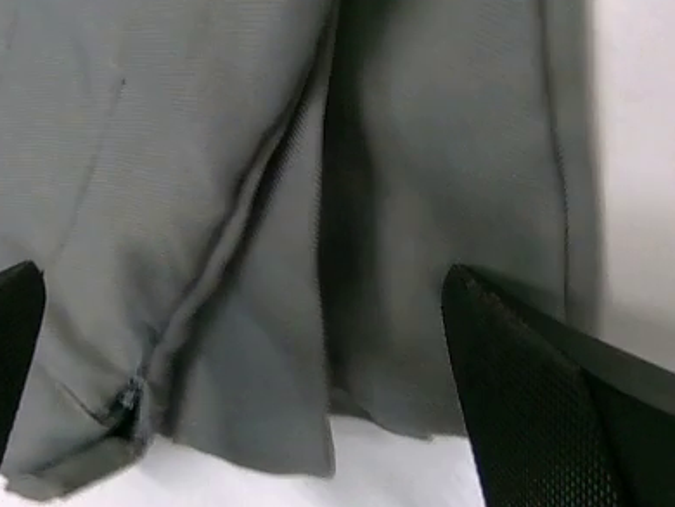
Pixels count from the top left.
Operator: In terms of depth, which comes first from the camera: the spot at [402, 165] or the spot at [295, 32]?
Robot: Comparing the spot at [402, 165] and the spot at [295, 32], the smaller distance from the camera belongs to the spot at [295, 32].
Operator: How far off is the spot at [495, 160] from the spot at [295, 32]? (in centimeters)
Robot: The segment joining the spot at [295, 32] and the spot at [495, 160] has a length of 4.5 cm.
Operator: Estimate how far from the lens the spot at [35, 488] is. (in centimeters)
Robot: Along the camera's viewing axis, the spot at [35, 488] is 18.0 cm out.
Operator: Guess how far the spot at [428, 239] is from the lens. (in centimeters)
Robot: The scene depth at the spot at [428, 239] is 14.4 cm.
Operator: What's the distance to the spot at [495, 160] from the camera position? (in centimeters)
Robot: The spot at [495, 160] lies at roughly 13.2 cm from the camera.
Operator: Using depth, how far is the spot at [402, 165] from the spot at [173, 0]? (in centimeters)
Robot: The Euclidean distance from the spot at [402, 165] to the spot at [173, 0] measures 5.6 cm.
